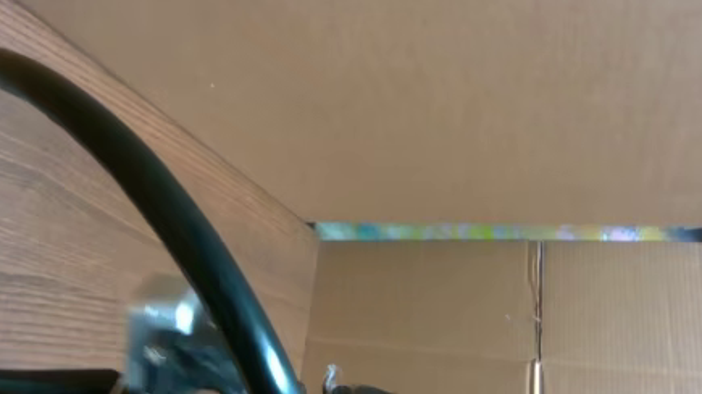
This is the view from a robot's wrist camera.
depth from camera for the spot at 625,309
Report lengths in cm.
Looks like 87.5 centimeters.
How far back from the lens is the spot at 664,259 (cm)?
87.6 centimeters or so.
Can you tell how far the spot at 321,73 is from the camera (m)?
Roughly 0.596 meters.
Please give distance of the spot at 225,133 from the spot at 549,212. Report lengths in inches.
That's roughly 21.0 inches.
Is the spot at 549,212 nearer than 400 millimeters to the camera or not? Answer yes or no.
no
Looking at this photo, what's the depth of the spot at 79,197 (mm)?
The depth is 579 millimeters.
